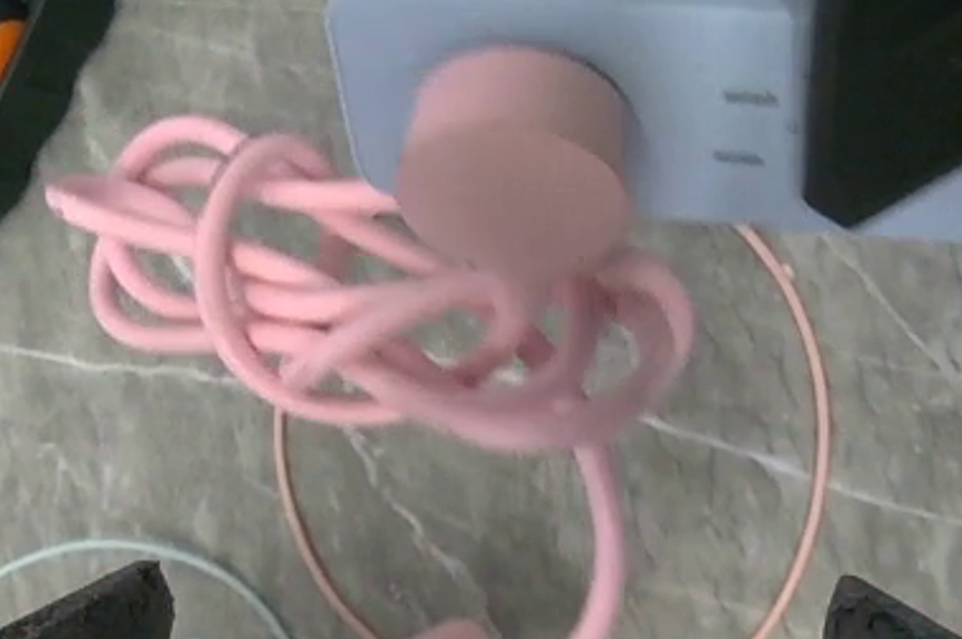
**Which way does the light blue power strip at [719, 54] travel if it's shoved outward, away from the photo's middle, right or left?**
right

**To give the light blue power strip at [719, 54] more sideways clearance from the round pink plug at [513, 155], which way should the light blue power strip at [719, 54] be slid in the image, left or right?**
right

